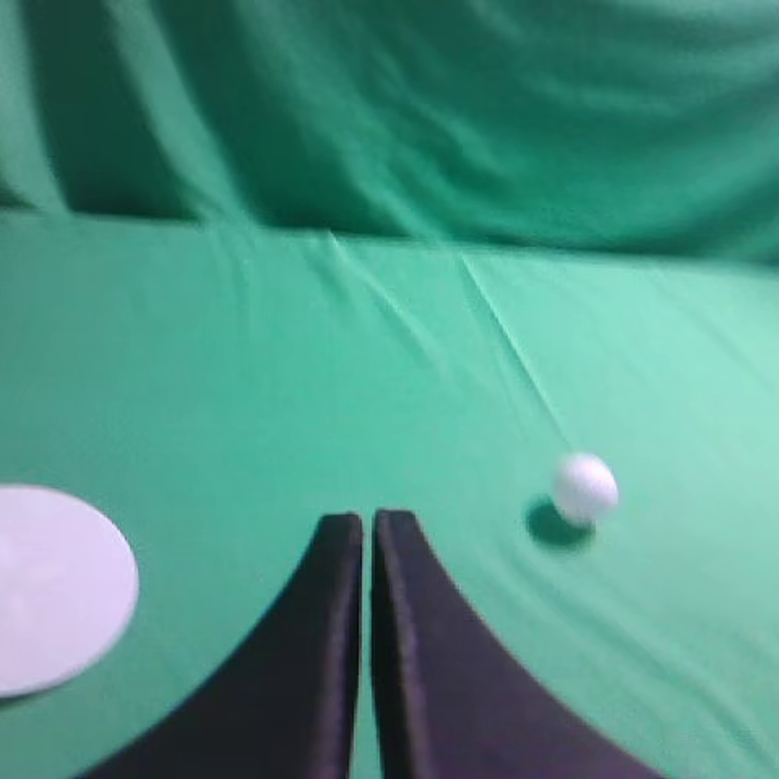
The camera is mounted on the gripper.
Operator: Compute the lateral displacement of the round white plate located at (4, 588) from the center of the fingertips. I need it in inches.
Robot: left 7
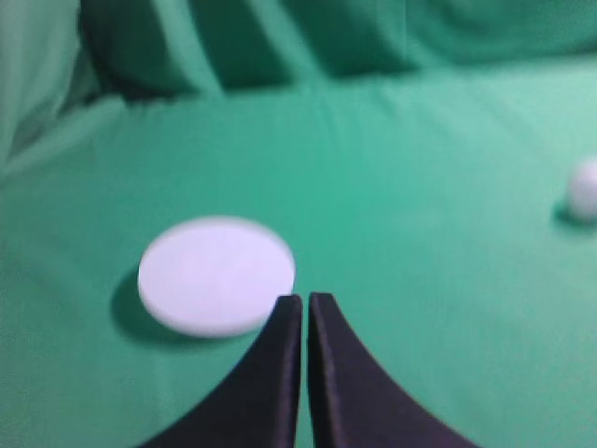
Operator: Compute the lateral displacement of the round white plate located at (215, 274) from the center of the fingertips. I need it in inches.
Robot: left 3
